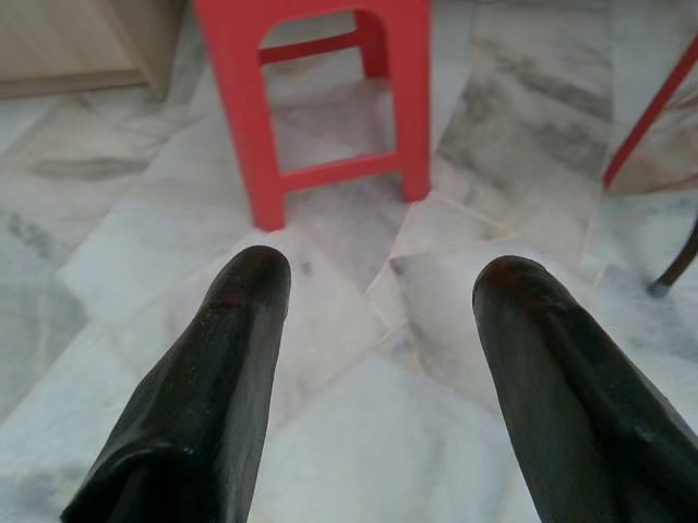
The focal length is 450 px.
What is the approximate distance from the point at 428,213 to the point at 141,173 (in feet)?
1.904

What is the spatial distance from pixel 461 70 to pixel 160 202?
696 mm

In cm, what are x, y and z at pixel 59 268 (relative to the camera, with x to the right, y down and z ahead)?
(-55.1, 1.6, 83.6)

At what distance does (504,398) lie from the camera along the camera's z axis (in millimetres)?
91

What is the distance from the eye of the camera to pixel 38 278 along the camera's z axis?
831 mm

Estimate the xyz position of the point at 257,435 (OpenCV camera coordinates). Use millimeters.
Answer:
(-17, 31, 78)

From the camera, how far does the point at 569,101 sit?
0.927 meters

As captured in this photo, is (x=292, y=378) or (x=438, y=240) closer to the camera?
(x=292, y=378)

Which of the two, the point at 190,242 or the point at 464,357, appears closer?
the point at 464,357

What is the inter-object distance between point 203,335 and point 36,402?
862mm

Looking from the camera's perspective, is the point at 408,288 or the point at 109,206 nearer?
the point at 408,288

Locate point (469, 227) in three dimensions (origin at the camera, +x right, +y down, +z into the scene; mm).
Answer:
(215, -61, 824)

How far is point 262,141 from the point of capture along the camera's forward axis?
0.651 metres

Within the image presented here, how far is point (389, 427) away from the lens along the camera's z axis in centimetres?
67.2

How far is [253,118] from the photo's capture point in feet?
2.003

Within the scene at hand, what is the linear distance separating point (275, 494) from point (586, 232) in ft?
2.239

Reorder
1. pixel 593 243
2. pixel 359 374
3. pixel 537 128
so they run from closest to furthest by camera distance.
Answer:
pixel 359 374, pixel 593 243, pixel 537 128

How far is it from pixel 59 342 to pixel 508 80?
1.020 meters

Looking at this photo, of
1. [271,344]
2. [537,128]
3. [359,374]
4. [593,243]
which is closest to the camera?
[271,344]

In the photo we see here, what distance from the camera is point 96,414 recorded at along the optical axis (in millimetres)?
716

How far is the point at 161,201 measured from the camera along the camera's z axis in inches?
34.46

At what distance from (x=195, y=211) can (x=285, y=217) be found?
0.576 feet

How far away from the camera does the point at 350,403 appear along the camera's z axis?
27.27 inches
